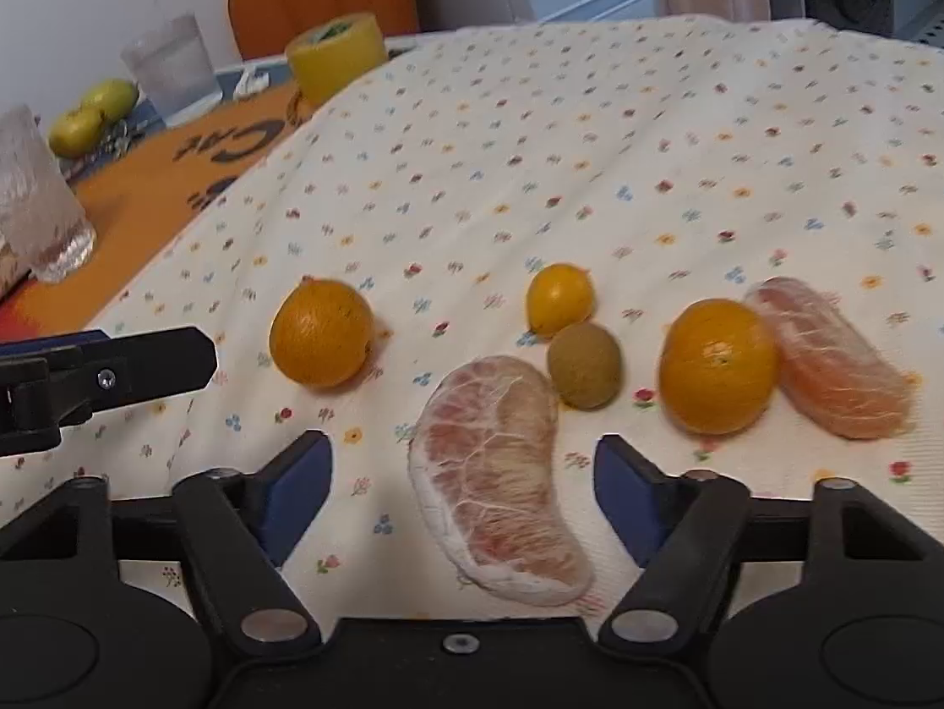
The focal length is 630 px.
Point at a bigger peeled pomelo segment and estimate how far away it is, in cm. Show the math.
Position in the image: (503, 480)
Edges: (418, 504), (553, 475)
Size in the image = √((553 - 418)² + (504 - 475)²) = 138 px
True size ≈ 4.1 cm
Distance = focal length × true size / size in the image = 630 × 4.1 / 138 = 18.7 cm
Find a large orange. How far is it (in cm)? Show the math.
Position in the image: (322, 332)
Edges: (295, 382), (353, 287)
Size in the image = √((353 - 295)² + (382 - 287)²) = 111 px
True size ≈ 4.2 cm
Distance = focal length × true size / size in the image = 630 × 4.2 / 111 = 23.8 cm
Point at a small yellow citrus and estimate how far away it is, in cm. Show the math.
Position in the image: (559, 299)
Edges: (524, 313), (591, 281)
Size in the image = √((591 - 524)² + (313 - 281)²) = 74 px
True size ≈ 2.7 cm
Distance = focal length × true size / size in the image = 630 × 2.7 / 74 = 23.0 cm
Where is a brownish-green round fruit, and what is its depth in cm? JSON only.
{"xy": [585, 365], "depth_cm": 19.4}
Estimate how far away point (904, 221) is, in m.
0.216
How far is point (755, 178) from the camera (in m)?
0.265
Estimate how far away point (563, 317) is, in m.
0.222
